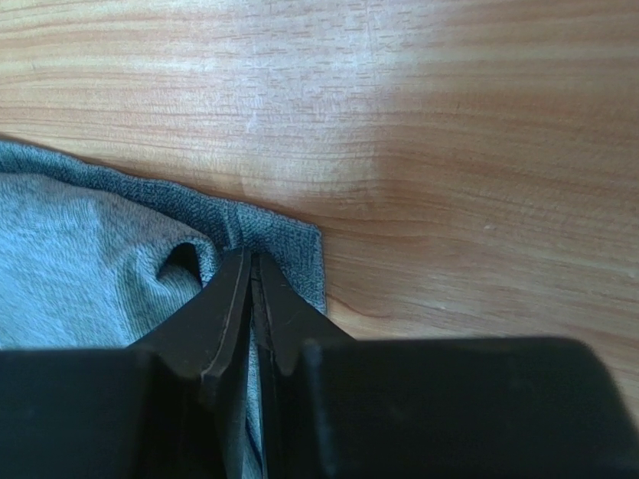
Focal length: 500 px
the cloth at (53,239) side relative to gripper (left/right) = left
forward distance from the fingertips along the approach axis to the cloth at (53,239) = 0.9 in
